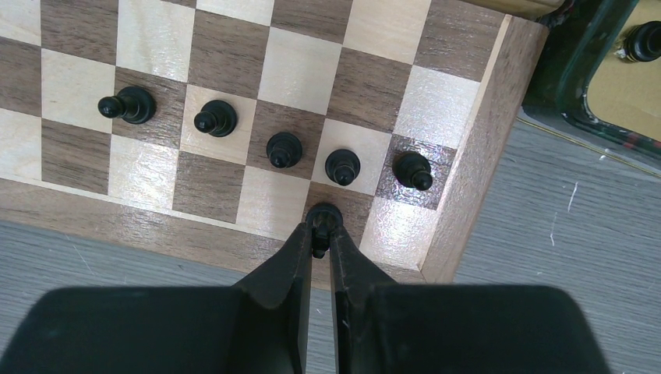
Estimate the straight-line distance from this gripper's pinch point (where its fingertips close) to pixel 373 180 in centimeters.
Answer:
3.5

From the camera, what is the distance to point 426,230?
0.163 meters

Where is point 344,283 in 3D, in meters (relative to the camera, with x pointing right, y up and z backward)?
(0.004, -0.022, -0.081)

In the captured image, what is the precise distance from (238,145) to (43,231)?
136mm

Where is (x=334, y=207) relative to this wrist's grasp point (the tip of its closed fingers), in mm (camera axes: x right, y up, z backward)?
(7, 10, -9)

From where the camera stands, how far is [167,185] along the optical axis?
0.515ft

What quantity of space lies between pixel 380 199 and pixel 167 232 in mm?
104

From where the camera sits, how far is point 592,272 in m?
0.198

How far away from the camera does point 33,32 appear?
0.453ft

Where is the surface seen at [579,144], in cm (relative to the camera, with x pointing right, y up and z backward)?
(13.3, 2.5, -17.6)

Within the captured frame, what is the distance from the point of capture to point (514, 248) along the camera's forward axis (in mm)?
193

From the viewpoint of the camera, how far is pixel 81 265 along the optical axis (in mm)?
197

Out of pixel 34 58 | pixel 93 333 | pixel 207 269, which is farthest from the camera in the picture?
pixel 207 269

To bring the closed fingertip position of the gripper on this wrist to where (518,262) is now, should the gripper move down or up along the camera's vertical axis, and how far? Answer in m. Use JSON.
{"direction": "down", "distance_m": 0.024}

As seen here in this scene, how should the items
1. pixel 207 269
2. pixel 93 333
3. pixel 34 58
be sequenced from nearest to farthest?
pixel 93 333 < pixel 34 58 < pixel 207 269

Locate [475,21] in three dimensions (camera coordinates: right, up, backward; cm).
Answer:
(6.1, 7.0, -13.7)

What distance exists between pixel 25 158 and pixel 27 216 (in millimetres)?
29

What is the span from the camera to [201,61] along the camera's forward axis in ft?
0.464

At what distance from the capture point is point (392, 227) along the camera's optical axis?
163 millimetres

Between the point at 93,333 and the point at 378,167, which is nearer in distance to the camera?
the point at 93,333

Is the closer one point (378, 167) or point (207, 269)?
point (378, 167)

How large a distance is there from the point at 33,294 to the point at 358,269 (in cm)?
22.0

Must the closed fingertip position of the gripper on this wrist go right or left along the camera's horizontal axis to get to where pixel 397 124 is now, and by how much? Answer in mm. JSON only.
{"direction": "right", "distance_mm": 35}

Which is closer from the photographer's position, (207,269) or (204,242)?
(204,242)

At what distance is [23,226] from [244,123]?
15.1 centimetres

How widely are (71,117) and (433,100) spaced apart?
0.160m

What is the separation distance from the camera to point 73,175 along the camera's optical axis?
156 millimetres
